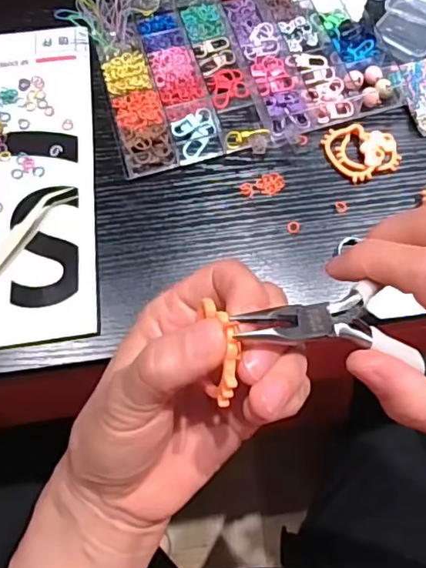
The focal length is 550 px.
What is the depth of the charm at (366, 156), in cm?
39.0
